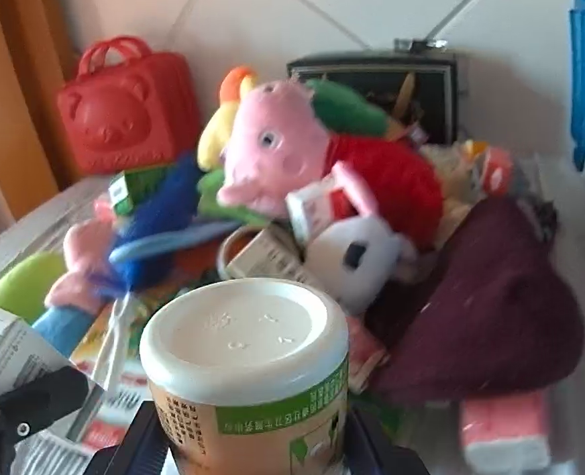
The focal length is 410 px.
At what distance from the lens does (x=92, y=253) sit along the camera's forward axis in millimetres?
328

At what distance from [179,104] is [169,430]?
785 mm

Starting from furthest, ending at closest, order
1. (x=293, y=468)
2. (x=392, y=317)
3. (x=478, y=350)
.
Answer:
(x=392, y=317), (x=478, y=350), (x=293, y=468)

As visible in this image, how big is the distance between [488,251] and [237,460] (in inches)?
7.92

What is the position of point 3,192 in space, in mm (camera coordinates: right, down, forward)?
(-872, -174, 1039)

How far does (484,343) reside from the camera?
6.87 inches

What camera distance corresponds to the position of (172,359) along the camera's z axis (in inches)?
3.13

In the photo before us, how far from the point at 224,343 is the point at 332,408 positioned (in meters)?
0.028

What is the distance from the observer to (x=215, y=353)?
3.23 inches

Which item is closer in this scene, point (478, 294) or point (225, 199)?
point (478, 294)

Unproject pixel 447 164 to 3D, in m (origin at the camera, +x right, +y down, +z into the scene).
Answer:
(0.174, -0.086, 0.440)

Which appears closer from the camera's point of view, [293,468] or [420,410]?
[293,468]

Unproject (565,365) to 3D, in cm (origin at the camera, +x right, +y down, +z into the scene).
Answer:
(14.4, 6.0, 17.5)

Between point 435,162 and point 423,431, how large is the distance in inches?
11.27

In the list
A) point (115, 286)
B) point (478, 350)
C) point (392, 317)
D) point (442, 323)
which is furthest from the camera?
point (115, 286)

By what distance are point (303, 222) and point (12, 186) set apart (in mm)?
1103

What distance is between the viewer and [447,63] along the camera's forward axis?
566 mm

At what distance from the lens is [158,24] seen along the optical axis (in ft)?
2.621

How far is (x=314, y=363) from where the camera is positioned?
80 millimetres

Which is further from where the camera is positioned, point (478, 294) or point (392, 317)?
point (392, 317)

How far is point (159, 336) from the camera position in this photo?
0.287ft

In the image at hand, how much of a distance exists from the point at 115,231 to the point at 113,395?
0.641ft

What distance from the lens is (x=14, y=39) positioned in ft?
2.533
